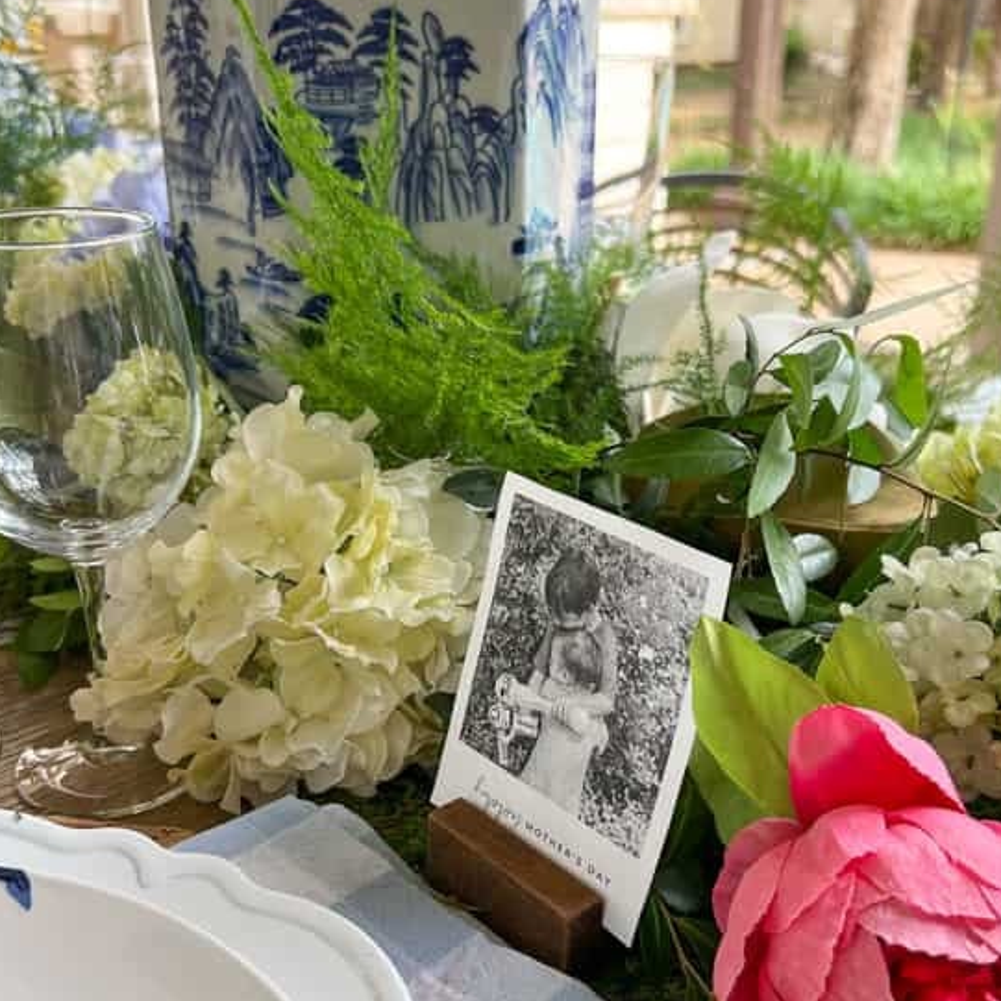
the surface at column 816, row 406 camera distance: 22.7 in.
the wine glass seen at column 65, row 424 camera distance: 21.7 in.
the blue and white gingham napkin seen at column 472, row 998 camera distance: 18.8 in.
the surface at column 937, row 874 camera distance: 15.6 in.
the surface at column 539, row 106 camera distance: 27.3 in.
the surface at column 983, row 937 camera distance: 15.5 in.
3D distance between the wine glass seen at column 65, row 424 and the surface at column 816, row 406: 9.6 in.
